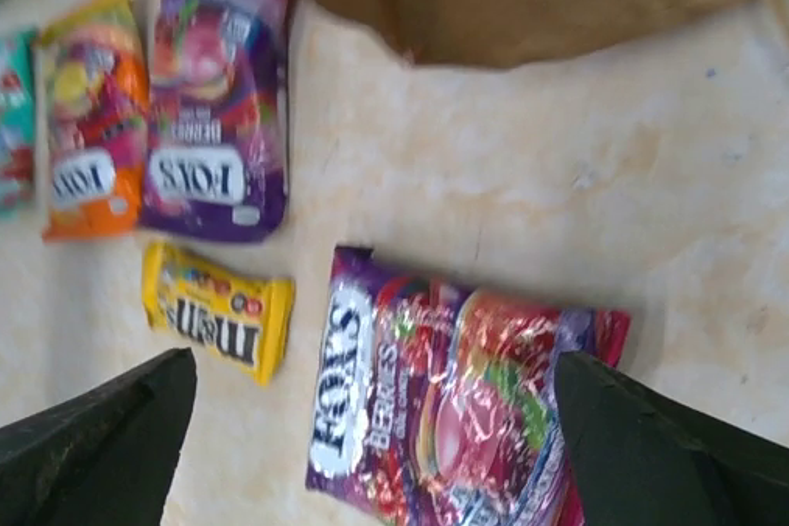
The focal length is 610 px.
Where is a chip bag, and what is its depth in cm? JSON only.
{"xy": [91, 49], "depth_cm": 44.1}
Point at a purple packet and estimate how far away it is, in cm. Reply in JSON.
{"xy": [215, 173], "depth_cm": 37.0}
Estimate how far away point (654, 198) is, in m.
0.246
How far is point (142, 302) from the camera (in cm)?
45.0
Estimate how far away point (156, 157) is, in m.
0.405
